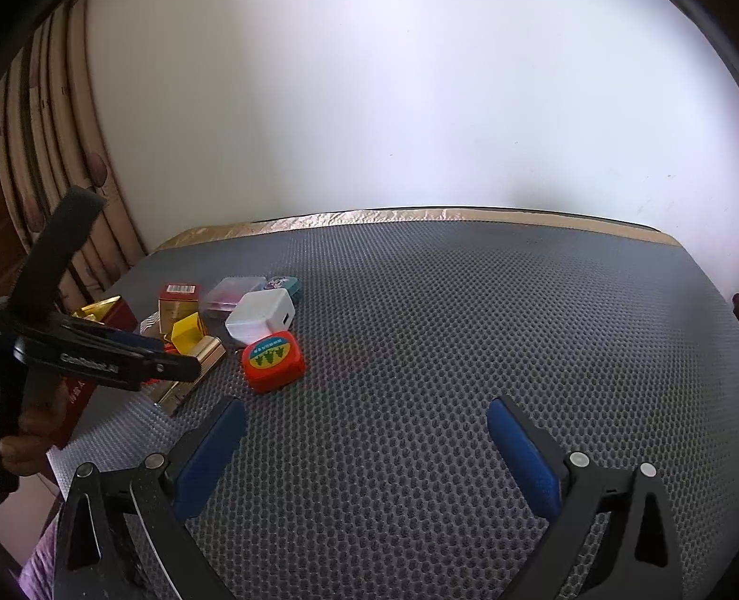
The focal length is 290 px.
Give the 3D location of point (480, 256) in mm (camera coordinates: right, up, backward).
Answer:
(124, 50, -308)

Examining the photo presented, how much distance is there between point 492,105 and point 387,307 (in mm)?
348

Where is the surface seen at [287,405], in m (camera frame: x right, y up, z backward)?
(-0.057, -0.072, -0.186)

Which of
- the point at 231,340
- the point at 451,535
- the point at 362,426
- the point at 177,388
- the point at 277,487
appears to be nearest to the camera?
the point at 451,535

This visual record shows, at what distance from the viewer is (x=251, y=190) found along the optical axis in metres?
0.55

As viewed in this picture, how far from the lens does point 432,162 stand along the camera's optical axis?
1.375 ft

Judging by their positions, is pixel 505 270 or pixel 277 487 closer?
pixel 277 487

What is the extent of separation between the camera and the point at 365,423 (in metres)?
0.17

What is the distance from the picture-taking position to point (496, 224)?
0.37 meters

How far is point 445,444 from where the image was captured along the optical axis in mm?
146

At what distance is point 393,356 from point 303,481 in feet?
0.36

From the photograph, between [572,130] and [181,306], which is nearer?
[181,306]

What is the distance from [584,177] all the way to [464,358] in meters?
0.38

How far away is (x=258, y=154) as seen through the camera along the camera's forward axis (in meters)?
0.50

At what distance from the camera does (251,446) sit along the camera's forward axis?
0.16 meters

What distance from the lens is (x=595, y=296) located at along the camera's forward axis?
222 millimetres

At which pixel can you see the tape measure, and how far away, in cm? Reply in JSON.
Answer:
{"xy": [272, 359], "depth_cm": 19.8}

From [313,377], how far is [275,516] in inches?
4.15
